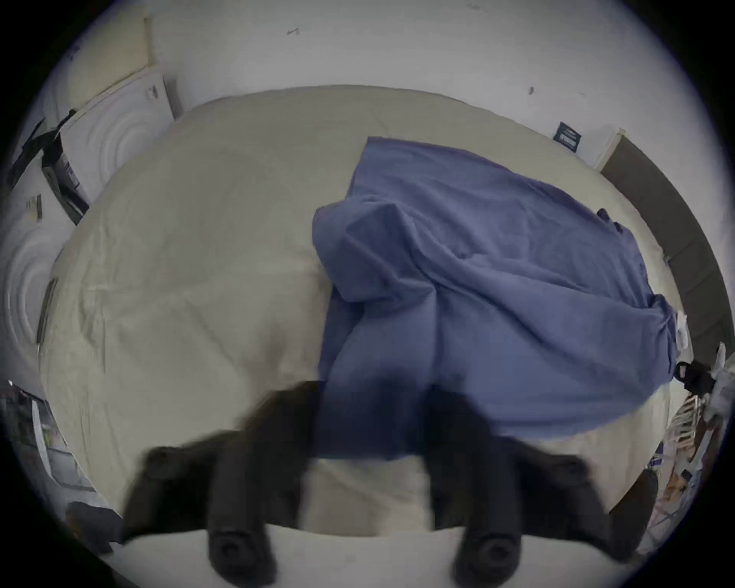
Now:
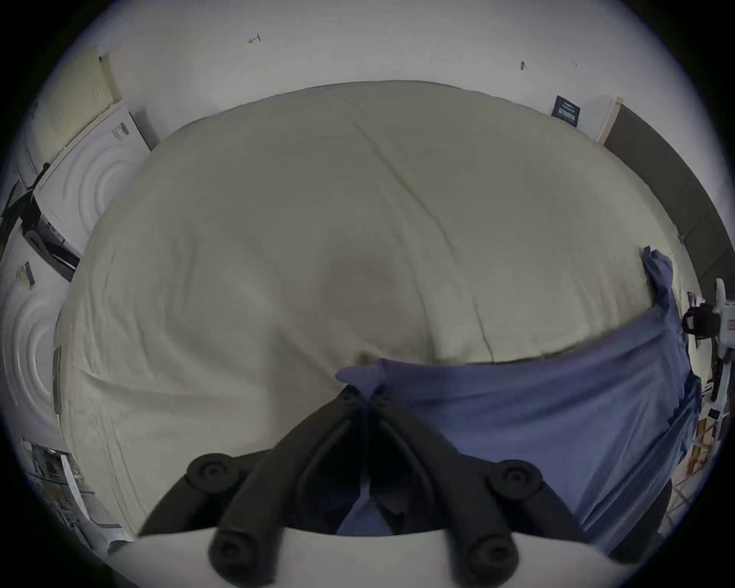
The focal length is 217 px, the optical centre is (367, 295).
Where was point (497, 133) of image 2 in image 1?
[496, 144]
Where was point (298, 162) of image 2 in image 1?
[332, 138]
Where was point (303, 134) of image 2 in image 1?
[335, 121]
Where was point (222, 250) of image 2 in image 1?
[265, 186]
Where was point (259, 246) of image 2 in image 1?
[301, 185]
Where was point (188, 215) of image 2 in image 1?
[229, 164]
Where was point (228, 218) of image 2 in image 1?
[271, 167]
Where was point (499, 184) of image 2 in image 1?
[492, 176]
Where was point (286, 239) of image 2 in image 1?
[325, 182]
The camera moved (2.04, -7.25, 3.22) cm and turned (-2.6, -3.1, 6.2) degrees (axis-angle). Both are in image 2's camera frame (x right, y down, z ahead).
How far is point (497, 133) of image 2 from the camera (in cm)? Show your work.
In image 1: (496, 144)
Lens distortion: too large to triangulate
Estimated depth ≈ 26.9 cm
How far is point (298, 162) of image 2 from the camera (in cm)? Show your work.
In image 1: (332, 138)
Lens distortion: too large to triangulate
Estimated depth ≈ 21.7 cm
